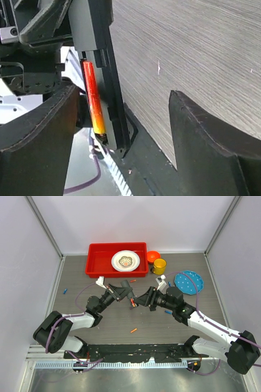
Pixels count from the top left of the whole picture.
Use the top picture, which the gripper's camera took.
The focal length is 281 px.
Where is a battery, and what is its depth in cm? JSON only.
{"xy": [92, 96], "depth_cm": 15.2}
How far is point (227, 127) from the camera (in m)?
0.091
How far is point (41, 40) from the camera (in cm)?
19.3
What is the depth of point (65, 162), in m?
0.118
